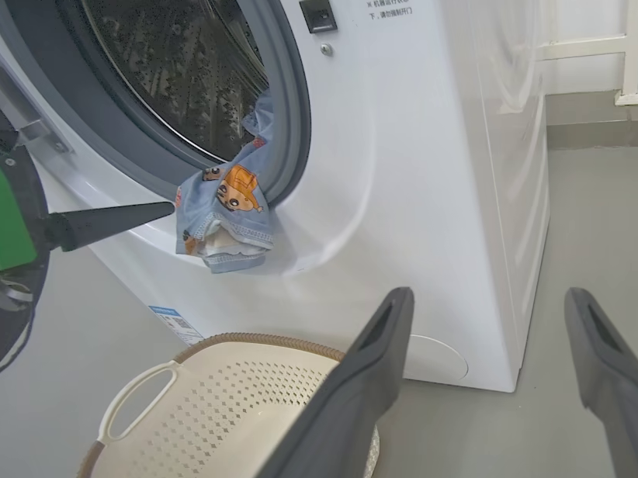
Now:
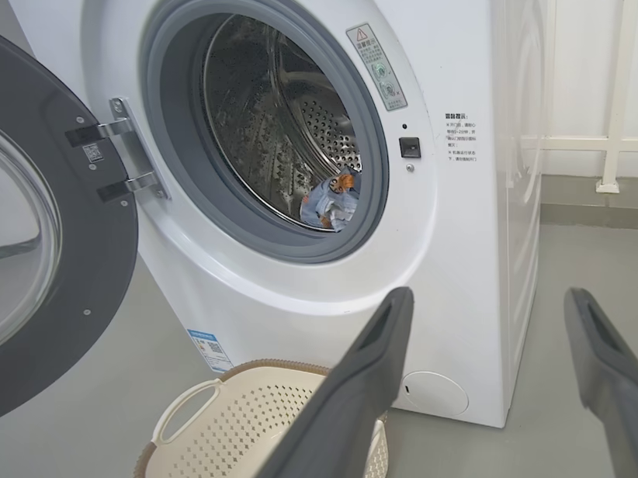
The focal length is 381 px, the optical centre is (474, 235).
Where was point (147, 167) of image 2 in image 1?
[33, 114]
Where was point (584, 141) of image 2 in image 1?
[596, 45]
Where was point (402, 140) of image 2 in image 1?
[305, 3]
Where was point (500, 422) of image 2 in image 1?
[508, 386]
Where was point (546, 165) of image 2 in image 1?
[554, 81]
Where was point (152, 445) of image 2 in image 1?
[99, 445]
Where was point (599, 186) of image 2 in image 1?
[619, 98]
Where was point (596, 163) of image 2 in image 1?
[614, 71]
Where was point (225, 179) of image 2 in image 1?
[133, 119]
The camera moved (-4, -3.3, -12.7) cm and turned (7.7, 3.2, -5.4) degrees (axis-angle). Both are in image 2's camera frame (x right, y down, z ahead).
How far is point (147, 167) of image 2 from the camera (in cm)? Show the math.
Same point in image 1: (33, 114)
Lens distortion: too large to triangulate
Depth by eye: about 48.4 cm
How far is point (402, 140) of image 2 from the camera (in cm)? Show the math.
Same point in image 1: (305, 3)
Lens distortion: small
Without the rotation = (305, 3) rotated by (-7.7, -3.2, 5.4) degrees = (312, 49)
Disparity in y = 49 - 140 = -91 px
Pixels from centre = 49 - 235 = -186 px
Depth = (focal length * move down - pixels from centre * move ahead) / disparity = (381 * (-3.3) - (-186) * (-12.7)) / (-91) = (-1257.3 - 2362.2) / (-91) = -3619.5 / (-91) = 39.8 cm
